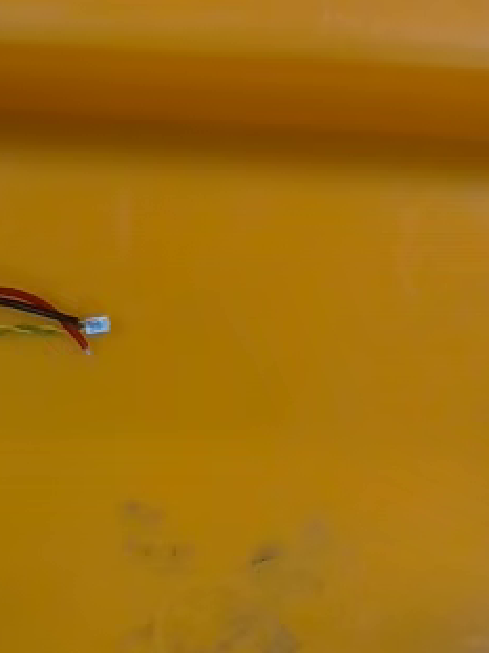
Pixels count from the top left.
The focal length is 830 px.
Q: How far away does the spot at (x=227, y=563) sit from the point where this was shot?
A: about 0.217 meters
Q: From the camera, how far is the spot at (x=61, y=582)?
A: about 0.214 meters
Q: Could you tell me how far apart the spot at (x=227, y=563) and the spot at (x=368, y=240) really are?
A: about 0.091 meters
